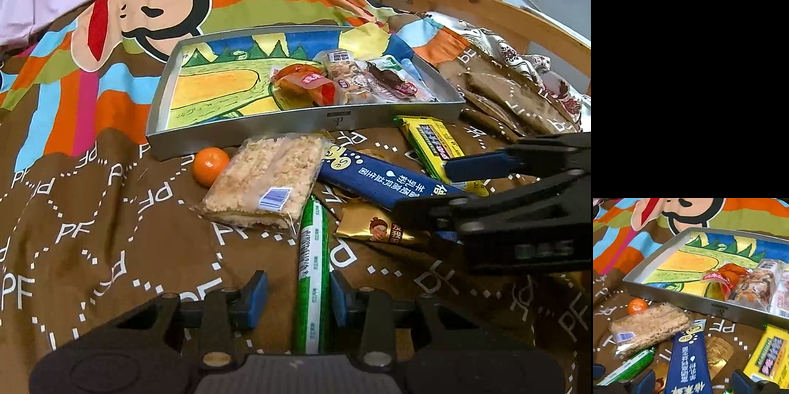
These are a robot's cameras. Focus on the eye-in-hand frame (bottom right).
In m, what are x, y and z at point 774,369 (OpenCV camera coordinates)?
(0.080, 0.068, 0.160)

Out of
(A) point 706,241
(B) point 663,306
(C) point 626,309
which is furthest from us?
(A) point 706,241

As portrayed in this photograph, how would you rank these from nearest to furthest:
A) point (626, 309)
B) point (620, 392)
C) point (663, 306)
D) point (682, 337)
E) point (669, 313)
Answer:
point (620, 392)
point (682, 337)
point (669, 313)
point (663, 306)
point (626, 309)

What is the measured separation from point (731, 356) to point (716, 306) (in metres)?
0.072

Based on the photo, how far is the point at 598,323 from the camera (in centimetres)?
25.0

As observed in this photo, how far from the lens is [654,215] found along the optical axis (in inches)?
19.70

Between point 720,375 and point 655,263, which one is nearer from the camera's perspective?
point 720,375

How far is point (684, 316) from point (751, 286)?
102 millimetres

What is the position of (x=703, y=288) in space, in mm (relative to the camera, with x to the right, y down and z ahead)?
(21, -12, 320)

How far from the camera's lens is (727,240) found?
1.454 feet

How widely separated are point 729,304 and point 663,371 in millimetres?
112

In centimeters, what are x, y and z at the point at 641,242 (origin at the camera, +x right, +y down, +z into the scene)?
(-11.4, -12.6, 42.6)

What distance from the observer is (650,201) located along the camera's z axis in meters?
0.571

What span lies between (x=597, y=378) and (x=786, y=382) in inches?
7.74

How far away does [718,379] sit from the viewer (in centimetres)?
17.3

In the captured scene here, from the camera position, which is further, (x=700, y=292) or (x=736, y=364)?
(x=700, y=292)

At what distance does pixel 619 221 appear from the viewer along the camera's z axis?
53.0 cm

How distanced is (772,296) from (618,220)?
0.495 meters

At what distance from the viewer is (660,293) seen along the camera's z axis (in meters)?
0.287

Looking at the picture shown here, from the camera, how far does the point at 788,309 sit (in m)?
0.243

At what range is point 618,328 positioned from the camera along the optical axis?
0.733 ft

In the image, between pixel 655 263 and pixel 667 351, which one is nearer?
pixel 667 351

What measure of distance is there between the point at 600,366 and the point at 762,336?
0.183 m
